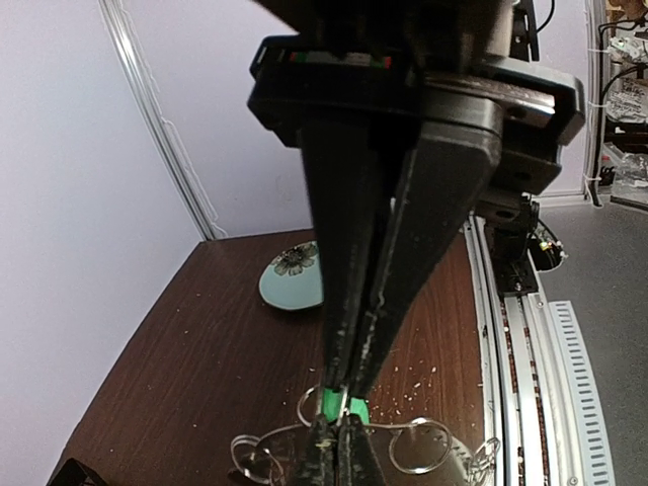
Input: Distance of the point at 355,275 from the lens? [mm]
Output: 92 millimetres.
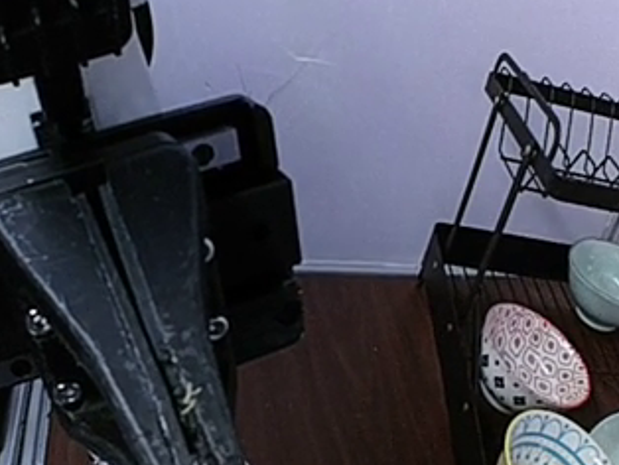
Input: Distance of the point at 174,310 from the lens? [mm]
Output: 115 millimetres.
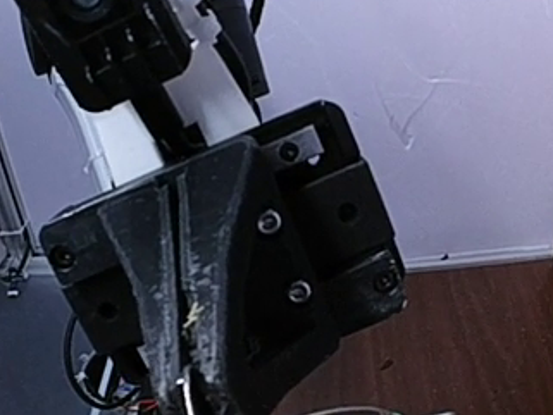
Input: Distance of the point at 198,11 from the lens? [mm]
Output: 168 millimetres.
